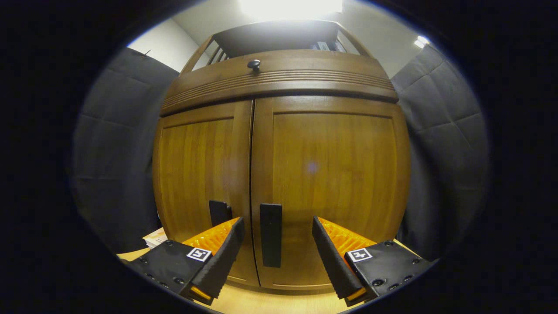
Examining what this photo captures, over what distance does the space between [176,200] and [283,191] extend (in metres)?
0.23

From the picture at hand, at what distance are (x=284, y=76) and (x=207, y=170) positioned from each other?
232mm

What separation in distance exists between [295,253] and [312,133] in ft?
0.74

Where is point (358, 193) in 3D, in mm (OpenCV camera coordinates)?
(118, 57, 183)

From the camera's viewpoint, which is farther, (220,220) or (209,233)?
(220,220)

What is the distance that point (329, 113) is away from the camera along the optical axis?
19.9 centimetres

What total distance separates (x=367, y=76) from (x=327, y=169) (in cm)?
22.9

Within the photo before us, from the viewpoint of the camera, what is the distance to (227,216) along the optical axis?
0.18 meters

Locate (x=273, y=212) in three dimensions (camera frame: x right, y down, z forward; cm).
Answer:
(-0.8, 8.3, 18.4)

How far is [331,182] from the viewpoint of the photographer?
191 mm

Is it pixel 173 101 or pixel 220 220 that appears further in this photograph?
pixel 173 101

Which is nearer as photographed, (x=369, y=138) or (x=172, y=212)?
(x=369, y=138)

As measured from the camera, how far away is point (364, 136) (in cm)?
18.6

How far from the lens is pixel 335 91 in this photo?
0.639 feet

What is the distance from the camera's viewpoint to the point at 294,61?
0.699ft

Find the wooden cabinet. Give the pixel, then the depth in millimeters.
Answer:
(279, 174), 202 millimeters

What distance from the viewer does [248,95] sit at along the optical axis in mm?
218

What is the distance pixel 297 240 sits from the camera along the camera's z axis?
19.1 cm
